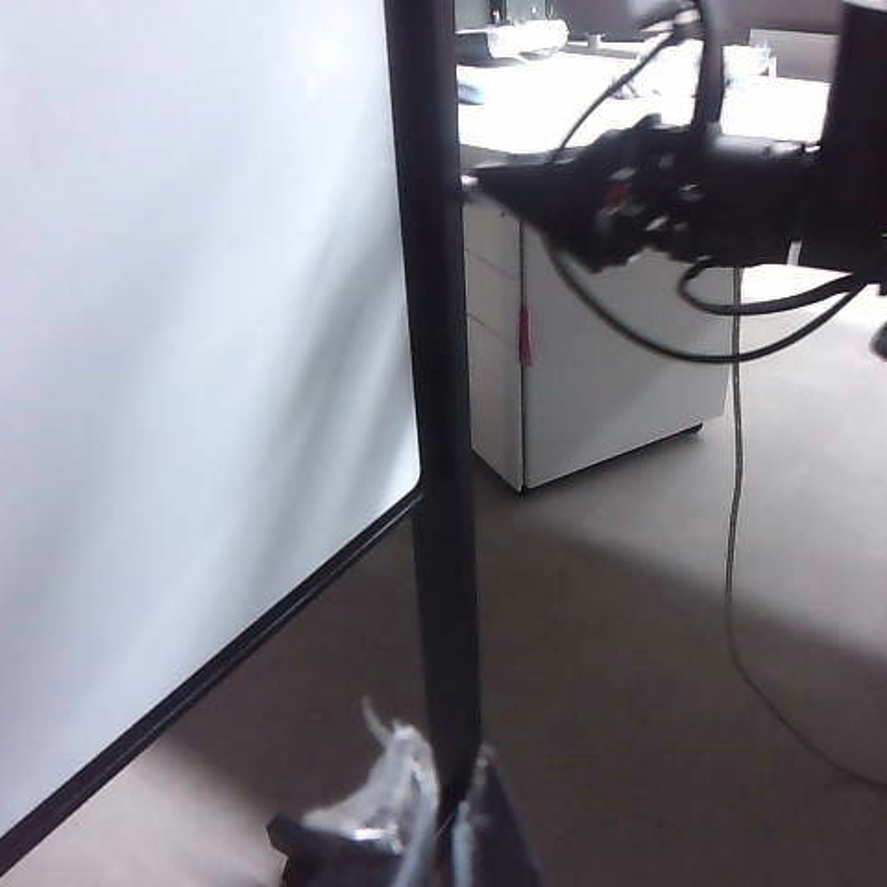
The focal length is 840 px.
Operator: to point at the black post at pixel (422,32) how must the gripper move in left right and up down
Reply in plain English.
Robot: Aiming the tool tip at the black post at pixel (422,32) without moving forward requires 4.5cm left and 5.7cm up.
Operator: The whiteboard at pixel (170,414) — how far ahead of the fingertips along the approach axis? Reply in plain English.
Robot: The approach-axis offset between the TCP and the whiteboard at pixel (170,414) is 23.8cm.
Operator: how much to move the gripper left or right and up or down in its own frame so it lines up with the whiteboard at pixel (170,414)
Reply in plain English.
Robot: The sideways and vertical offset from the gripper's axis to the whiteboard at pixel (170,414) is 13.8cm left and 7.5cm down.
